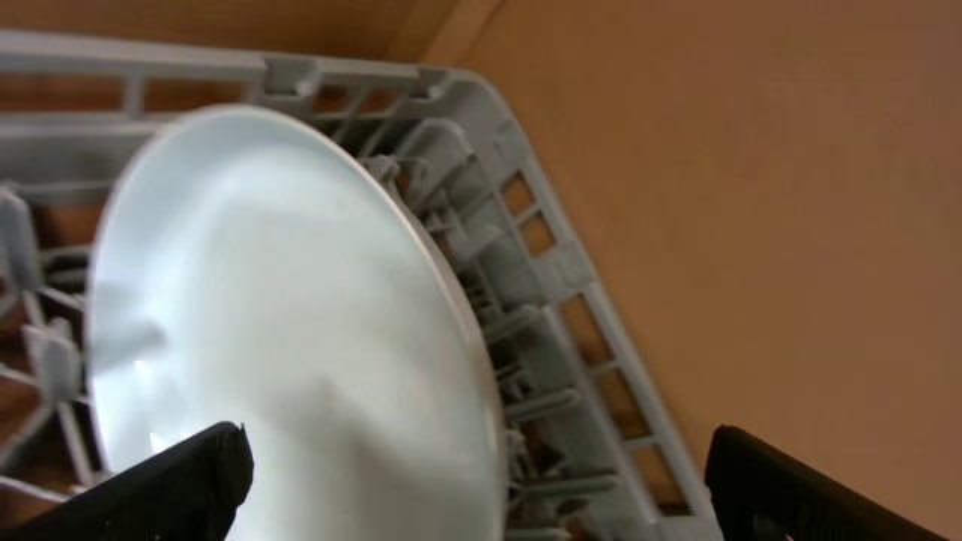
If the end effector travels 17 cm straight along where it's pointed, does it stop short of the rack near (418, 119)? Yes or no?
Yes
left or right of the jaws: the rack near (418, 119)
Looks like left.
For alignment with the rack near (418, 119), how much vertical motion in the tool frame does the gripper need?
About 2.5 cm up.
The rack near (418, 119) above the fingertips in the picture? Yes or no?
Yes.
